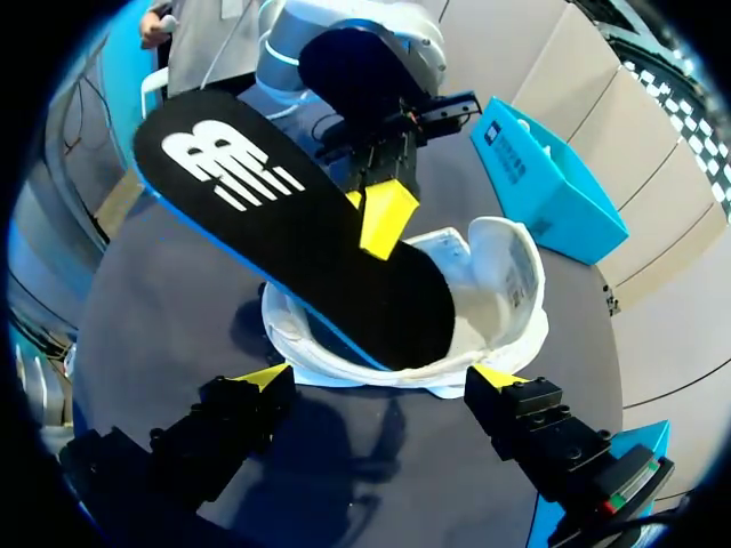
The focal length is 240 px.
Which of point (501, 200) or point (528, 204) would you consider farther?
point (501, 200)

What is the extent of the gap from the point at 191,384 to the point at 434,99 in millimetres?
306

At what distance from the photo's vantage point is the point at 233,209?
0.07 meters

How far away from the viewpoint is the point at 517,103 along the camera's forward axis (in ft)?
3.74

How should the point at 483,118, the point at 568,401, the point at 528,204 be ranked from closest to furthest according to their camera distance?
the point at 568,401 → the point at 528,204 → the point at 483,118

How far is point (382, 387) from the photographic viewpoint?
8.20 inches

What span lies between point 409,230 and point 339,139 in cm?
16.6

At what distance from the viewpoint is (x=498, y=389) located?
71 millimetres

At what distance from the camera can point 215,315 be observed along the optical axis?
0.20 meters

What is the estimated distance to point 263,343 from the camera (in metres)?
0.20

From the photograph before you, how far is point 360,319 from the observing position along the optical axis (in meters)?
0.12

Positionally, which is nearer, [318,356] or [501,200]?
[318,356]

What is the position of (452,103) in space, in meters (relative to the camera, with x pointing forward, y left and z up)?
(0.115, -0.044, 0.110)

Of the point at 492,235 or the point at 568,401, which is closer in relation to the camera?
the point at 492,235

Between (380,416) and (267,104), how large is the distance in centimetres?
63.7

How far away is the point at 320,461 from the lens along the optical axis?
162 mm

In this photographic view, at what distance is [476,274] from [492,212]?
0.28 m

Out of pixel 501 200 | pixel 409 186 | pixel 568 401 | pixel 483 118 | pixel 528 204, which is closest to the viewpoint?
pixel 409 186

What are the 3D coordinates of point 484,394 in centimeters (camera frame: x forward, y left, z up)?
(8.0, -4.0, -4.4)

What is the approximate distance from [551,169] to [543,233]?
12.0cm

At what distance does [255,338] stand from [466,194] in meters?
0.39

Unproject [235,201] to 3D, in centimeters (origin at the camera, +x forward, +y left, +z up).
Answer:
(7.0, 5.1, 2.8)

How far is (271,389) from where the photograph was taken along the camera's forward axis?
8.0cm
